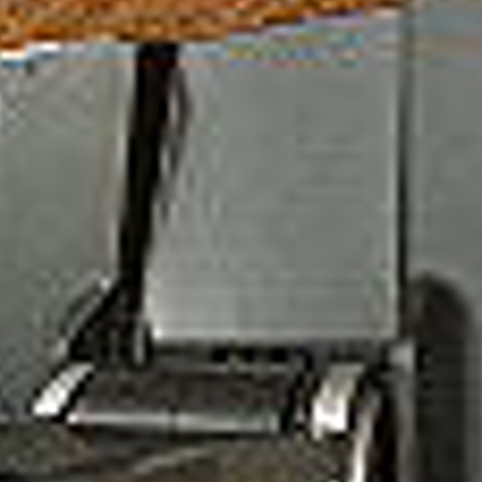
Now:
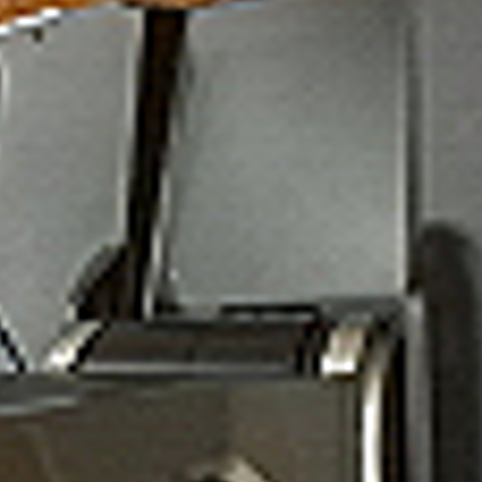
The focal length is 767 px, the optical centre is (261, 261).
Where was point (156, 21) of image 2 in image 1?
[148, 56]
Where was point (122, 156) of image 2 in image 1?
[114, 194]
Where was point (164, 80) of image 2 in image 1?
[156, 115]
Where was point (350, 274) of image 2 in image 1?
[341, 317]
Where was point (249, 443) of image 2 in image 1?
out of view
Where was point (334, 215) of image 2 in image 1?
[324, 256]
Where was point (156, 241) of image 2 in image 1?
[147, 278]
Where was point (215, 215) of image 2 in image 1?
[207, 253]
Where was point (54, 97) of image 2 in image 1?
[47, 132]
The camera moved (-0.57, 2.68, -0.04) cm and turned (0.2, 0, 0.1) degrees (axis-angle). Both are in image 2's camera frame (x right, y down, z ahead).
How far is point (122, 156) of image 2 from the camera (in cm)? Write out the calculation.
Same point in image 1: (114, 194)
Lens distortion: small
With the camera's turn undone = (114, 194) rotated by (-0.2, 0, -0.1) degrees = (114, 197)
Disparity in y = 197 − 156 = 41 px
Pixels from centre = 197 − 261 = -64 px
Depth = (focal length × move down − pixels from centre × move ahead) / disparity = (767 × 2.68 − (-64) × (-0.04)) / 41 = (2055.56 − 2.56) / 41 = 2053 / 41 = 50.1 cm
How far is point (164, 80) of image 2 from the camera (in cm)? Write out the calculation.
Same point in image 1: (156, 115)
Lens distortion: small
With the camera's turn undone = (156, 115) rotated by (-0.2, 0, -0.1) degrees = (156, 118)
Disparity in y = 118 − 80 = 38 px
Pixels from centre = 118 − 261 = -143 px
Depth = (focal length × move down − pixels from centre × move ahead) / disparity = (767 × 2.68 − (-143) × (-0.04)) / 38 = (2055.56 − 5.72) / 38 = 2049.84 / 38 = 53.9 cm
